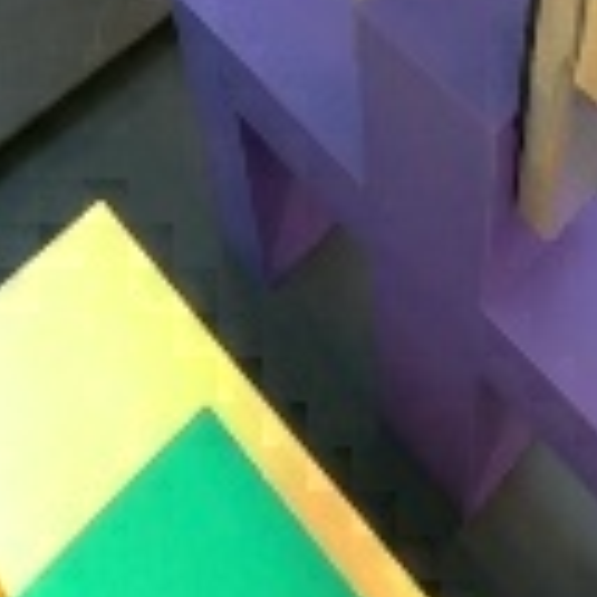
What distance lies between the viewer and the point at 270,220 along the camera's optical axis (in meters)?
0.235

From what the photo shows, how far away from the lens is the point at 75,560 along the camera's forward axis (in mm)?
120

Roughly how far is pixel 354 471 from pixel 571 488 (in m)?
0.053

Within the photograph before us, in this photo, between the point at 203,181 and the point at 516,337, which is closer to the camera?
the point at 516,337

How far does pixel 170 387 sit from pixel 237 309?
76mm

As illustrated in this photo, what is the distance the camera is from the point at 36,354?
0.557 feet

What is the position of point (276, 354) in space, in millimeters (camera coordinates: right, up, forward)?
(-5, -11, 231)

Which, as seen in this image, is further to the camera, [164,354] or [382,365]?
[382,365]

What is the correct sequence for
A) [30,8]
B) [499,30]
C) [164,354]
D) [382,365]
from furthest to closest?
[30,8] > [382,365] > [164,354] > [499,30]

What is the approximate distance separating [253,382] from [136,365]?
6.5 centimetres

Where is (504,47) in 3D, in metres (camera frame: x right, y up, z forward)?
(0.035, 0.032, 0.144)

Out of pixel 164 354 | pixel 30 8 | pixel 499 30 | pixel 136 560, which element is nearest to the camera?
pixel 136 560

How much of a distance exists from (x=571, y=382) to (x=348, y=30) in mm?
85

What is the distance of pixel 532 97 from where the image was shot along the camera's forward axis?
0.132m

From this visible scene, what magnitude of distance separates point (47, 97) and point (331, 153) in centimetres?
11.2

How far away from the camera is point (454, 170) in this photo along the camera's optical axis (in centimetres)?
15.1

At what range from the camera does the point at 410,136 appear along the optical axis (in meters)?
0.158

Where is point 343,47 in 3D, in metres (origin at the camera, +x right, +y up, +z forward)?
(0.011, 0.044, 0.202)

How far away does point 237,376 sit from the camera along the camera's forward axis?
163mm

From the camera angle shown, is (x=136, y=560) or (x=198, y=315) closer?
(x=136, y=560)

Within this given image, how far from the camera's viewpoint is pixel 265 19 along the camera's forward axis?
0.681ft

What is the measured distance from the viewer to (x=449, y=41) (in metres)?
0.146

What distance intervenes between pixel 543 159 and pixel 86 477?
88mm
